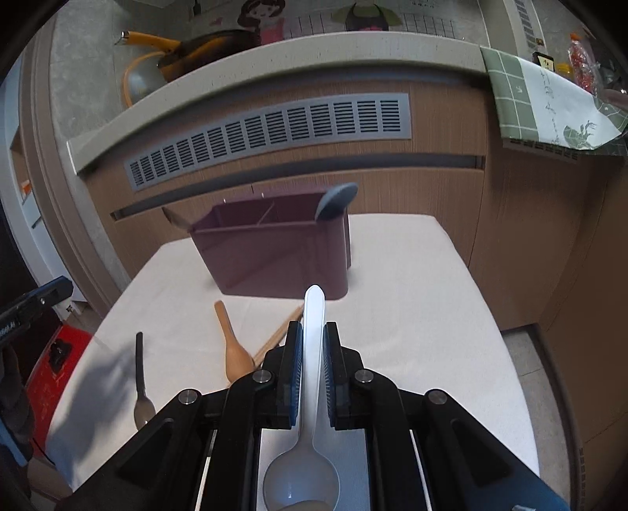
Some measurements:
Tell me if the translucent white plastic spoon @ (312, 353) is farther away than the white cloth-covered table @ (424, 298). (Y/N)
=> N.
Tell me if the grey spoon @ (337, 201) is farther away than the maroon plastic utensil caddy @ (274, 259). (Y/N)
=> N.
Tell me if the point at (140, 265) is farther away than the light wooden spoon @ (233, 346). (Y/N)
=> Y.
Tell me if the point at (166, 116) is farther away than the dark-handled metal spoon @ (140, 377). (Y/N)
=> Y.
Tell me if the point at (394, 96) is farther away than the point at (166, 352). (Y/N)
=> Y.
